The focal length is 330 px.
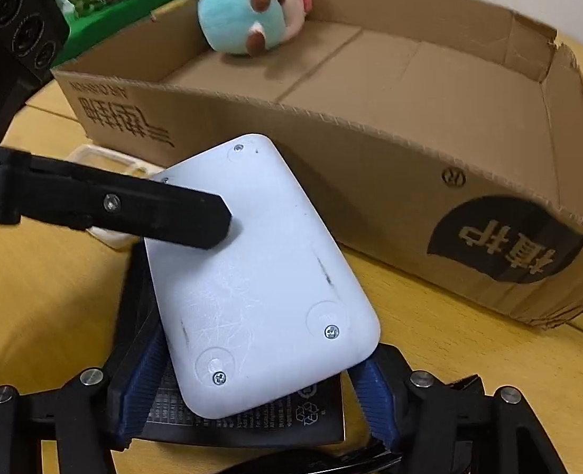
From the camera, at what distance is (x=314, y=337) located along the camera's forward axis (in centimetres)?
8.8

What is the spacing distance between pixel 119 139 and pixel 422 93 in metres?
0.281

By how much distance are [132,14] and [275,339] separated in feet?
4.060

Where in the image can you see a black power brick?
(249, 417)

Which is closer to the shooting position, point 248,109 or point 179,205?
point 179,205

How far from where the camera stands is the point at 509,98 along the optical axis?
0.262 metres

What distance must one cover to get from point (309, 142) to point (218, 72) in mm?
246

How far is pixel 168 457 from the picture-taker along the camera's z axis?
127 millimetres

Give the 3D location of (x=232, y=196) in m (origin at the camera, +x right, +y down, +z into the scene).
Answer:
(-0.022, -0.015, 0.118)

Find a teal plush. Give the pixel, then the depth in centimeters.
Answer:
(253, 16), 26.9 centimeters

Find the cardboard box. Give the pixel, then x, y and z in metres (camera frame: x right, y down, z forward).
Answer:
[364, 138], at (0.030, -0.039, 0.122)

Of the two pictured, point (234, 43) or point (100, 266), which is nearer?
point (100, 266)

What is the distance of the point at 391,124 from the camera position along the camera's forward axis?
0.245 m

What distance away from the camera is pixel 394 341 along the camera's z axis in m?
0.156

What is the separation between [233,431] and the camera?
0.102m

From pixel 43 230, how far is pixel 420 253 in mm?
288

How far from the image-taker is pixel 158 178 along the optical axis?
0.434 feet

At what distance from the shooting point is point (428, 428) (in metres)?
0.060

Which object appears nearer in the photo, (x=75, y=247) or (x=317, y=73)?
(x=75, y=247)

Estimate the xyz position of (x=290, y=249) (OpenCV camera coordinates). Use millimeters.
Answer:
(0, 4, 103)
